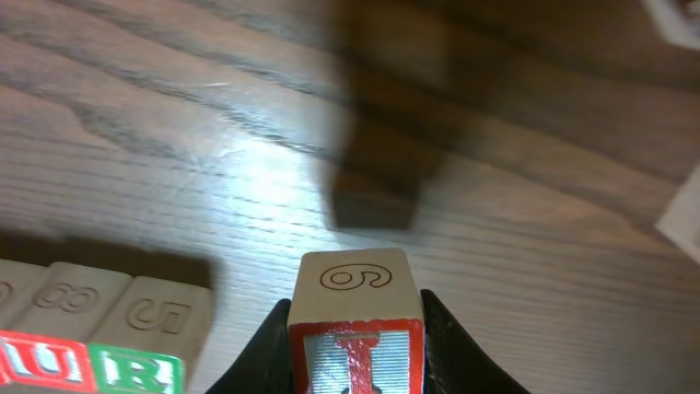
Which object, the surface at (458,218) or the surface at (304,77), has more distance to the camera? Reply in plain English.
The surface at (458,218), by depth.
Please report the distance between the lens and the surface at (523,83). Reply in plain English.
Around 3.8 in.
Distance from the surface at (18,49) to the surface at (42,107)? Reply in plain English.
Somewhere around 0.6 in.
Please verify whether the lens is less than 8 in from the surface at (42,107). (Y/N)
Y
From this vantage point, how far off is the surface at (95,126)? Reply in plain English.
4.2 in or so.
How far are the surface at (458,218) and the surface at (304,77) from each other? Reply in plain English.
I get 2.7 in.
From the camera, how far is the surface at (248,123)? Reply in plain English.
4.1 in, roughly.
Does the surface at (18,49) sit beyond the 8 in mark from the camera? (Y/N)
N
